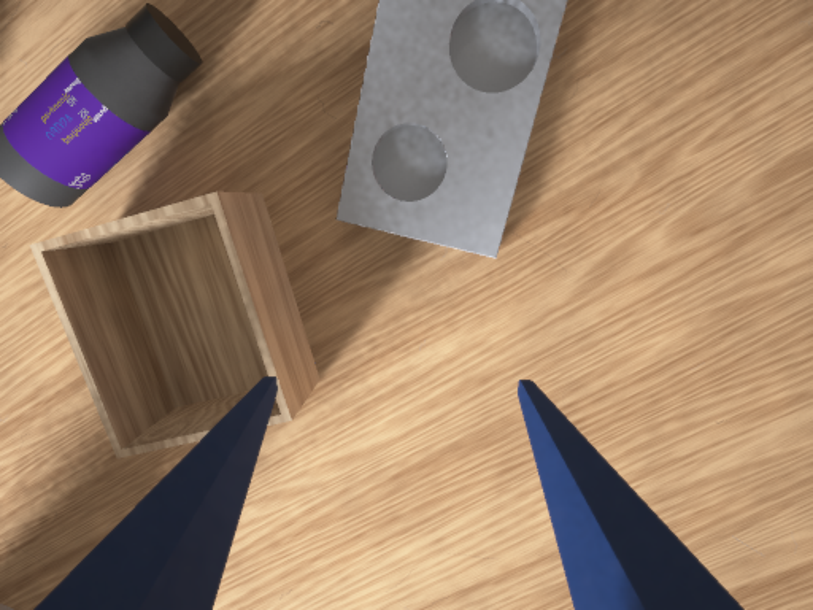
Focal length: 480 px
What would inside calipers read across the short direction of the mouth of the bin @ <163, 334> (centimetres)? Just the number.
8.2
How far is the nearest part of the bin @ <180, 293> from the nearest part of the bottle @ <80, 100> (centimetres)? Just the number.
1.7
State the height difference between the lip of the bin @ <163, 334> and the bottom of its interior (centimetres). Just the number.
4.8
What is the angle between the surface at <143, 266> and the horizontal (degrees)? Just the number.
0
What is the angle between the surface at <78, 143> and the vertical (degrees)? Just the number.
49
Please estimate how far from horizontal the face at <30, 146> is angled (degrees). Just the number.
10
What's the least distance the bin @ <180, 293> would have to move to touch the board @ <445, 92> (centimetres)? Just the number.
3.8
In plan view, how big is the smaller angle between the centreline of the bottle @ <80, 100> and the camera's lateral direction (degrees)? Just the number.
37
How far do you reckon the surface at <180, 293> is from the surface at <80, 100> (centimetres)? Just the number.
10.0
